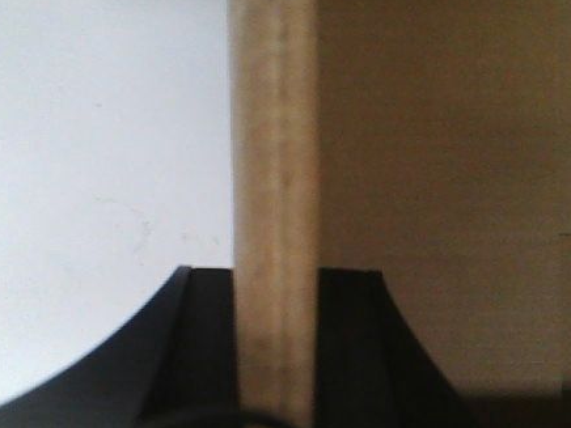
Q1. What's the depth of the surface at (555, 231) in this frame? Tell me briefly.
A1. Maybe 0.328m.

Q2. What's the z-distance of the surface at (22, 381) from the camera? Tell me briefly.
A2. Approximately 0.439m.

Q3. What's the additional depth of the surface at (430, 339) compared with the surface at (227, 278)? Tell me briefly.
A3. It's 0.206m deeper.

Q4. Give me the depth of the surface at (461, 41). Tell me briefly.
A4. Its depth is about 0.318m.

Q5. Which of the surface at (271, 45) and the surface at (459, 127) is at the front, depth-wise? Tell me briefly.
A5. the surface at (271, 45)

Q6. So how far is the surface at (459, 127) from the surface at (430, 339)? Tell me briefly.
A6. Approximately 0.102m.

Q7. Measure the surface at (22, 381) to the surface at (227, 278), straight line. Tell me briefly.
A7. My estimate is 0.384m.

